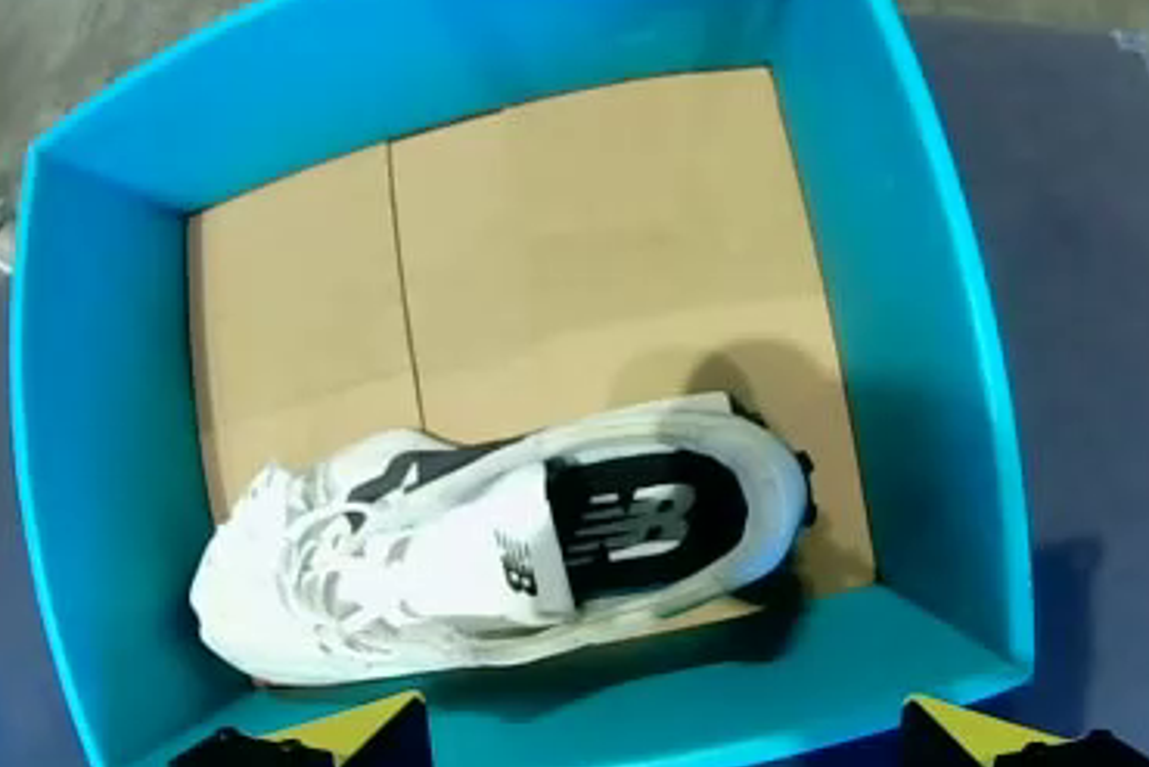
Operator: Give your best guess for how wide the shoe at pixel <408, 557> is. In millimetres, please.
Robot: It measures about 80 mm.
